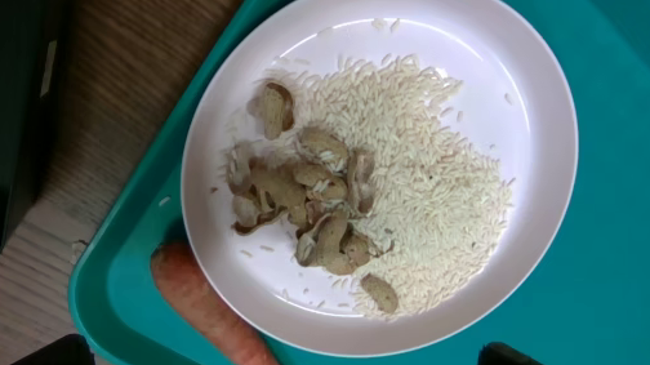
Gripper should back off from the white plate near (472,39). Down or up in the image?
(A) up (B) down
(B)
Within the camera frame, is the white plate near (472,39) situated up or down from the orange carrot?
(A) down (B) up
(B)
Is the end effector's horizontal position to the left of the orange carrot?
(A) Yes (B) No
(B)
